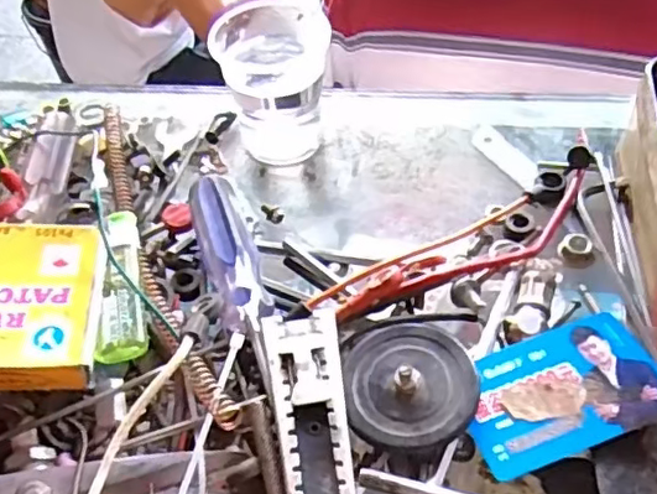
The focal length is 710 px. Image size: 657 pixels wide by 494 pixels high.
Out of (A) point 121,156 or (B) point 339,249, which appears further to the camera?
(A) point 121,156

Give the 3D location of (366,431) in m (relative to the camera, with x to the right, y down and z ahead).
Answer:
(0.016, 0.075, 0.288)

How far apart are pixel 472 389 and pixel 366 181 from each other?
0.535 ft

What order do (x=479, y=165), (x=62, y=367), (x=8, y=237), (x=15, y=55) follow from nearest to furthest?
(x=62, y=367), (x=8, y=237), (x=479, y=165), (x=15, y=55)

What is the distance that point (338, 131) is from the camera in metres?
0.442

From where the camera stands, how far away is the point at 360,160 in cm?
42.7

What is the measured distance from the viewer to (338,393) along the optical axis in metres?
0.292

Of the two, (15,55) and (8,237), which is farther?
(15,55)

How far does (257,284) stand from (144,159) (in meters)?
0.141

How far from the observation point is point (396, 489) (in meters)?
0.267

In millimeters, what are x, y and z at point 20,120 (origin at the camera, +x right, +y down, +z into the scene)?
(-204, -84, 466)

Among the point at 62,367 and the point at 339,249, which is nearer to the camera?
the point at 62,367

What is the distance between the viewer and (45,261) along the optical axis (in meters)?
0.311

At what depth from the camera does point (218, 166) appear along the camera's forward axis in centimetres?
42.6

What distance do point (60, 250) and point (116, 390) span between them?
0.068 meters

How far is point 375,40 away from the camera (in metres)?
0.709

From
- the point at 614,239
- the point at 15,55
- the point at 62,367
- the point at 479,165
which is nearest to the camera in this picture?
the point at 62,367

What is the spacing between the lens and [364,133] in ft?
1.454

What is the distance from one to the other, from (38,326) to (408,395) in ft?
0.515

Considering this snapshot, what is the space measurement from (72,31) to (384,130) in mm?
1261

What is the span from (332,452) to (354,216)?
15.8cm

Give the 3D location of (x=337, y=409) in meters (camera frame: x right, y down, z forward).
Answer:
(0.004, 0.066, 0.287)

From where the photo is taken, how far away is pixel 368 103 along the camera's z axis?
0.464 m
